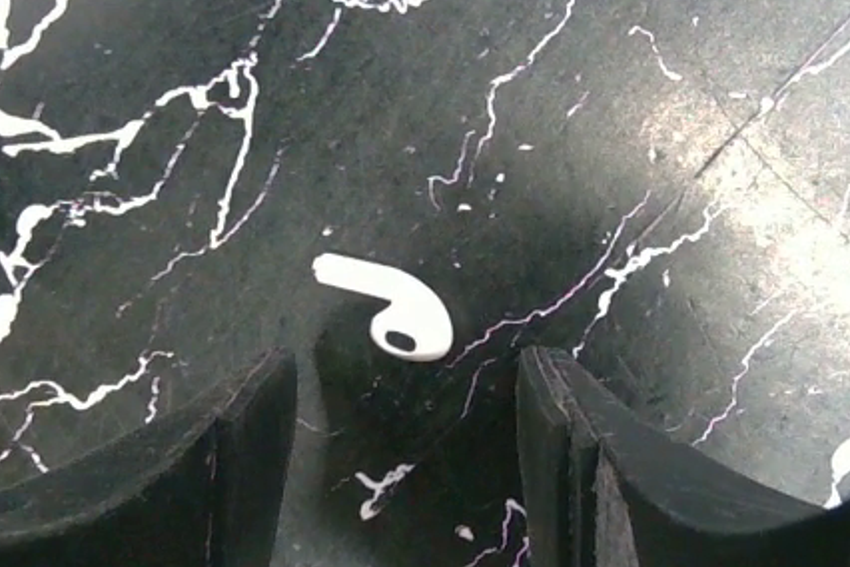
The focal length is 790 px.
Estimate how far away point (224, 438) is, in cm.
9.7
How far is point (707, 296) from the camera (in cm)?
14.6
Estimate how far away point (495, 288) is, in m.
0.156
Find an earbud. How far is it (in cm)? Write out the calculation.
Position in the image: (418, 316)
Edge pixels: (350, 257), (439, 356)
Apparent size = √((439 - 350)² + (356 - 257)²) = 133 px
True size ≈ 2.8 cm
Distance from the camera = focal length · true size / apparent size = 790 · 2.8 / 133 = 16.6 cm
